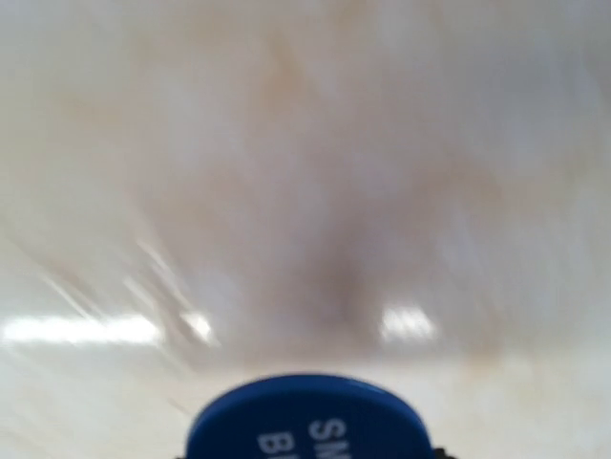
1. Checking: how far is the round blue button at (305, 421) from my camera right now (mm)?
82 millimetres
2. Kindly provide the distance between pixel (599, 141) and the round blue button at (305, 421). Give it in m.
0.116 metres
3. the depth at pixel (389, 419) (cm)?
8.3 centimetres
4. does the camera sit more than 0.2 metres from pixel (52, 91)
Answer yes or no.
no
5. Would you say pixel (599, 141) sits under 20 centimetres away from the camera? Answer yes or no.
yes
